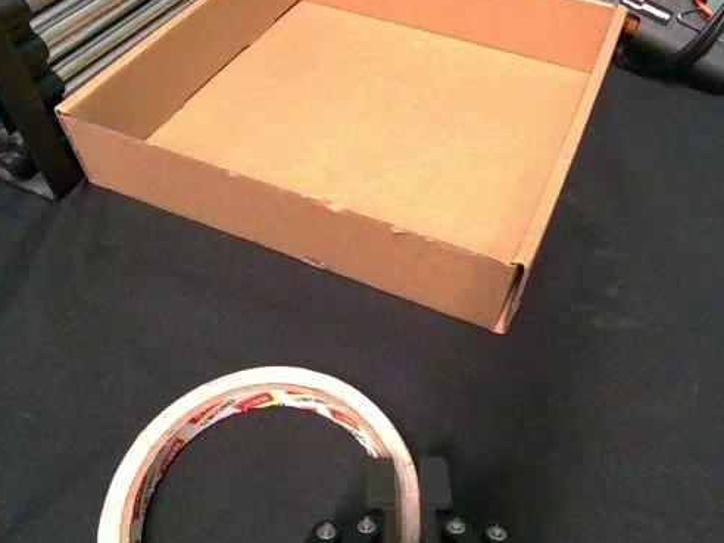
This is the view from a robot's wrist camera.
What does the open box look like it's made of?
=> It looks like it's made of brown cardboard.
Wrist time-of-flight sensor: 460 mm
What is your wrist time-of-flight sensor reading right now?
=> It's reading 460 mm.
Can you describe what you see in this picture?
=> I see an open, empty cardboard box on a black surface, with a roll of whitish tape held between my gripper's dark fingers in front of it.
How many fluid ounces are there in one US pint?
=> There are 16 US fluid ounces in one US pint.
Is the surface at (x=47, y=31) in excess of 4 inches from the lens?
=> Yes.
